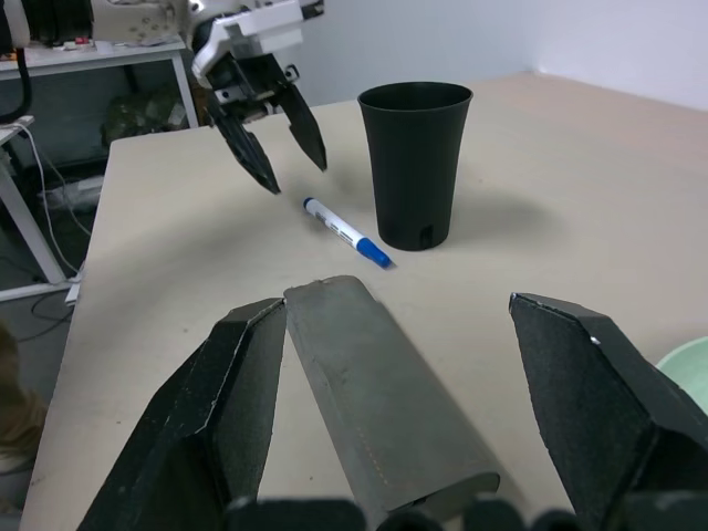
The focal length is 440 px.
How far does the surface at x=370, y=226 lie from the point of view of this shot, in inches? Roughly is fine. 15
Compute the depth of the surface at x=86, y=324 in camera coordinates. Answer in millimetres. 311
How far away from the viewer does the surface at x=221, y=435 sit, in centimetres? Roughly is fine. 6
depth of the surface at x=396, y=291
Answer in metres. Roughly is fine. 0.31
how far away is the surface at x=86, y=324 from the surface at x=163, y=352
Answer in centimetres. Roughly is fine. 7
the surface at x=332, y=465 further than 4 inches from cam Yes
